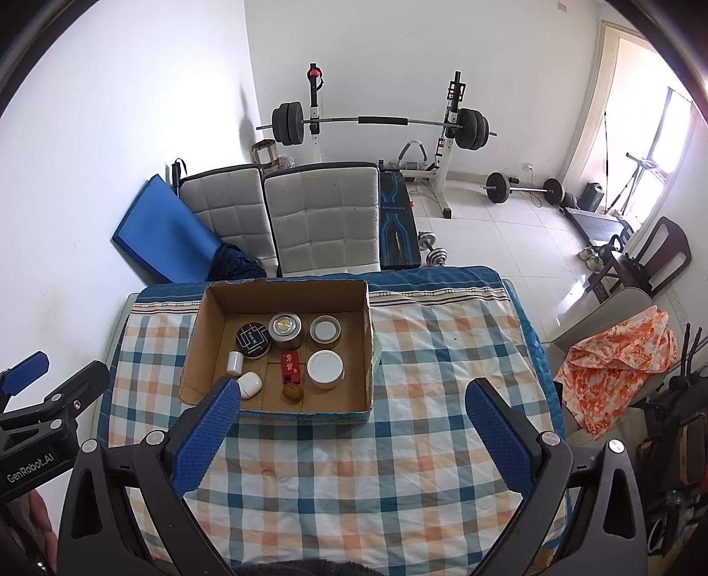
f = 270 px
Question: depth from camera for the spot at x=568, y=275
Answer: 1.6 meters

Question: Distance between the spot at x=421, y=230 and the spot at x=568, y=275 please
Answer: 1.3 meters

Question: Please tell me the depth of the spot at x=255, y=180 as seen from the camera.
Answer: 0.9 meters

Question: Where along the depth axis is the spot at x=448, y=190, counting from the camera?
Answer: 2.2 meters

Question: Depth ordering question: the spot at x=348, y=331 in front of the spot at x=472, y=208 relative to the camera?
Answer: Yep

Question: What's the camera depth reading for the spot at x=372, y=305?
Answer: 0.6 meters

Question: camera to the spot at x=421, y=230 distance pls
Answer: 1.8 meters

